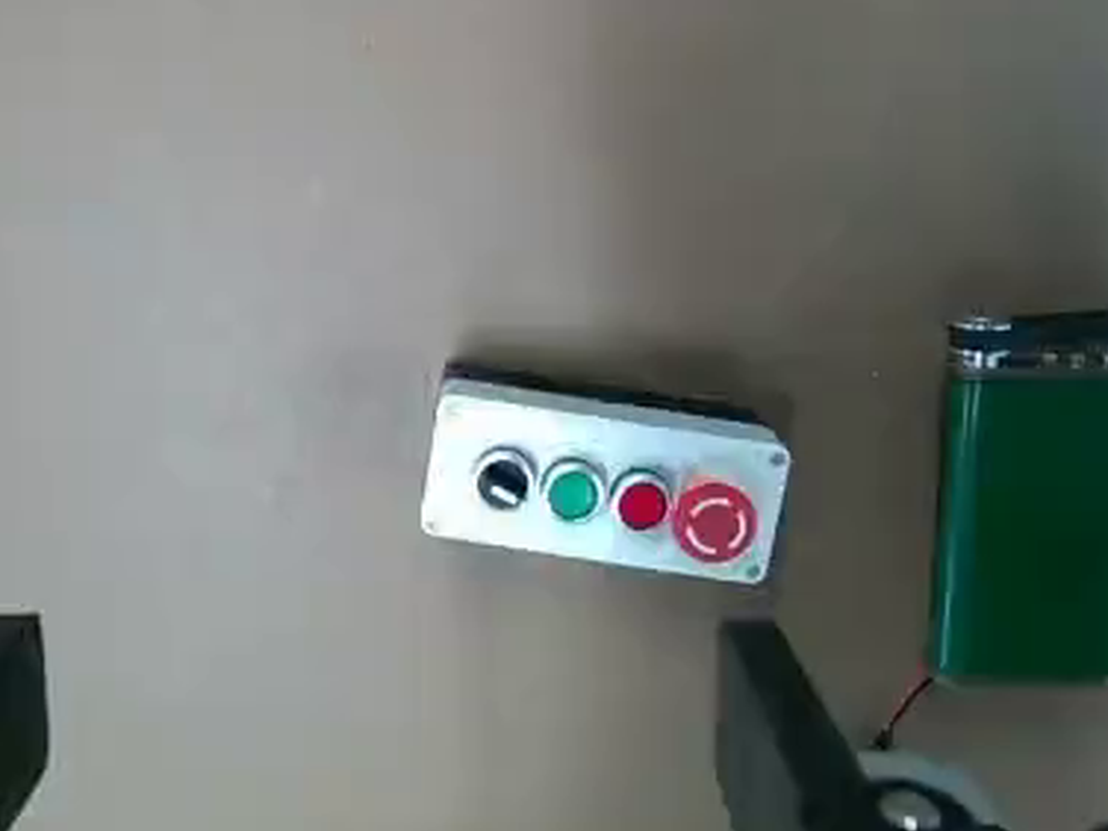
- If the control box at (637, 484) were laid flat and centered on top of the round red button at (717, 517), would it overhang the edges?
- yes
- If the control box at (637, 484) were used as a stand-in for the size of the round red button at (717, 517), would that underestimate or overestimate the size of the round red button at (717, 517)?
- overestimate
